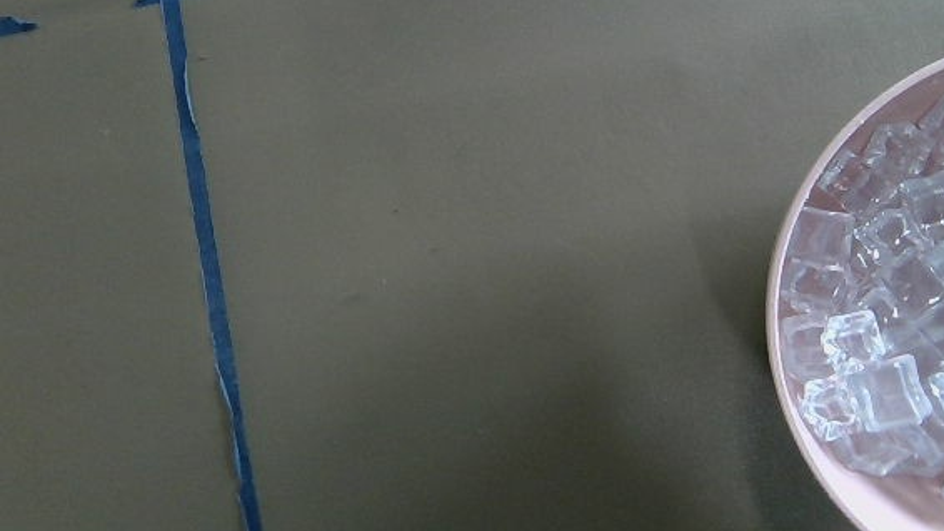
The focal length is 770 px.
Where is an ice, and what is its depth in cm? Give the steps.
Position in the image: (891, 401)
Opposite edges: (856, 408), (920, 384)
Size in the image = √((920 - 856)² + (408 - 384)²) = 68 px
True size ≈ 2.7 cm
Distance from the camera = focal length · true size / size in the image = 770 · 2.7 / 68 = 30.6 cm
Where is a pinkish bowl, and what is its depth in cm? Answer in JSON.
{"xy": [903, 511], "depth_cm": 31.0}
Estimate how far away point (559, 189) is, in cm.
38.0
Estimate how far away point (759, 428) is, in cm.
36.9
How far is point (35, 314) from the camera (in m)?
0.400
